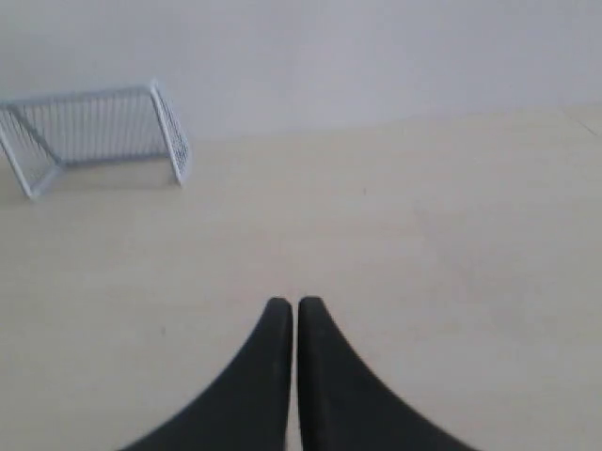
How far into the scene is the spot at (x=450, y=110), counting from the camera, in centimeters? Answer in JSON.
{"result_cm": 70.4}
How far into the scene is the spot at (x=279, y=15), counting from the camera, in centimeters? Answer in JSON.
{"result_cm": 61.5}
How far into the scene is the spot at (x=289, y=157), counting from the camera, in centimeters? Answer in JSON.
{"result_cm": 66.1}
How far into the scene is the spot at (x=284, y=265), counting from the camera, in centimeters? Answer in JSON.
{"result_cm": 46.5}
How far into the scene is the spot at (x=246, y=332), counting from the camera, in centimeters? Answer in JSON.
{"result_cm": 39.9}
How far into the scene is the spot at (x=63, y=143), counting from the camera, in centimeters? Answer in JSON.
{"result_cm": 68.3}
